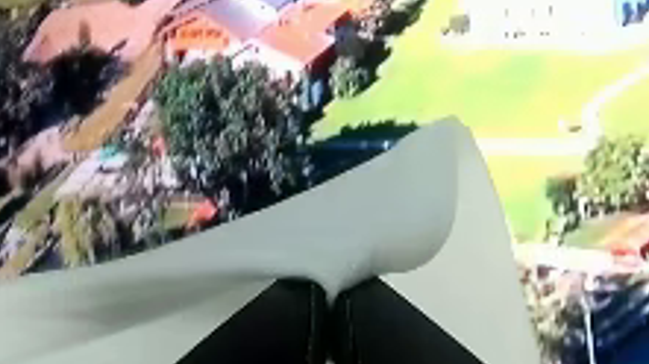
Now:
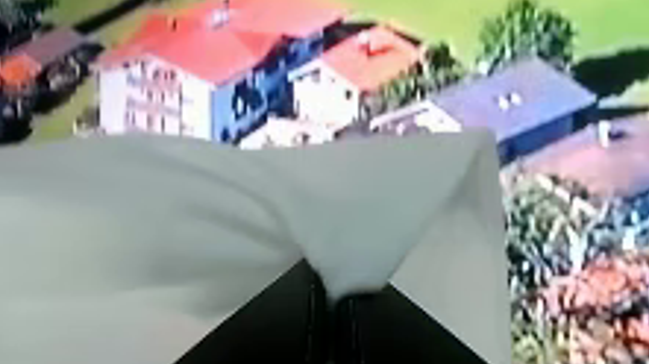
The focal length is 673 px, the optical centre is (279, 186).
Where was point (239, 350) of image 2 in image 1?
on the gripper
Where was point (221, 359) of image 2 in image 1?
on the gripper
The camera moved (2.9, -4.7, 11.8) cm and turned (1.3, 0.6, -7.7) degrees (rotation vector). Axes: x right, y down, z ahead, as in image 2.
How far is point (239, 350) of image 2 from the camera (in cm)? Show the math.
Same point in image 1: it moves with the camera, so can't triangulate
Depth by eye ≈ 11.6 cm
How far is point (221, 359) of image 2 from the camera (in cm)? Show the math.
Same point in image 1: it moves with the camera, so can't triangulate
Depth by eye ≈ 11.2 cm
